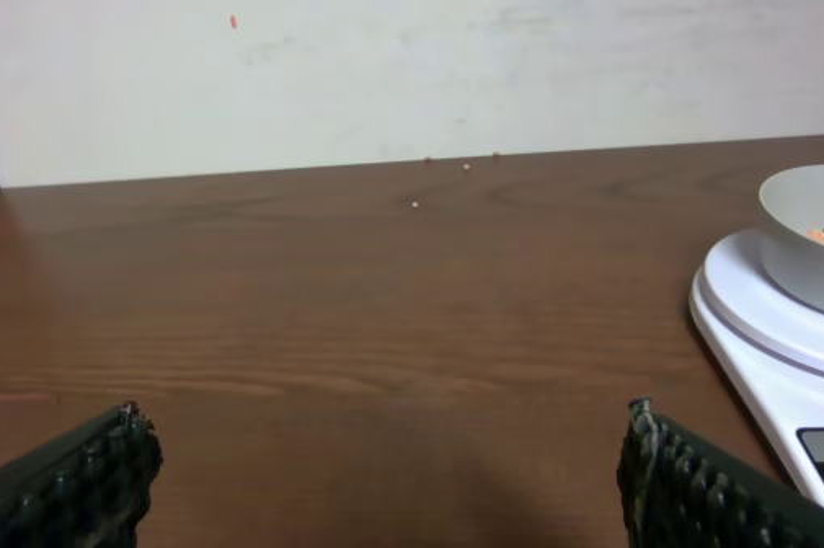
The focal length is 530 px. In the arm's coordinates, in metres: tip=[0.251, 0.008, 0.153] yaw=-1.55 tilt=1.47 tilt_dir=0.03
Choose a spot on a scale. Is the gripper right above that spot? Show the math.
Scale: at (818, 367)
Going straight down, the gripper lands: below the image
Gap right in the image ≈ 0.207 m
Gap up in the image ≈ 0.135 m
Image right, in the arm's axes = (cos(yaw), sin(yaw)) = (cos(-1.55), sin(-1.55)) = (0.021, -1.000)
Image up, in the arm's axes = (-sin(yaw), cos(yaw)) = (1.000, 0.021)
Move = gap right * image right + gap up * image up = 0.207 * (0.021, -1.000) + 0.135 * (1.000, 0.021) = (0.139, -0.204) m
Target = tip + move = (0.251, 0.008) + (0.139, -0.204) = (0.390, -0.196) m
Distance to move = sqrt(0.139^2 + (-0.204)^2) = 0.247 m
Lined up (within 0.02 m)? 0.247 >= 0.02, so no
